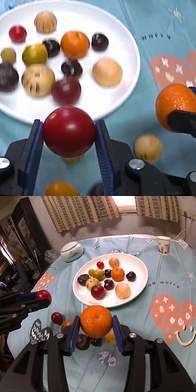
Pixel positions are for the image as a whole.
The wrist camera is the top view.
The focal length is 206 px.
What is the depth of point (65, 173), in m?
0.228
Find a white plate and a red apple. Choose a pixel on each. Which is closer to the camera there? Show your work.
White plate: at (121, 34), depth ~ 34.2 cm
Red apple: at (68, 134), depth ~ 10.9 cm
Compare the depths: 10.9 < 34.2
Answer: red apple
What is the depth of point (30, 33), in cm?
35.9
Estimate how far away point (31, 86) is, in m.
0.262
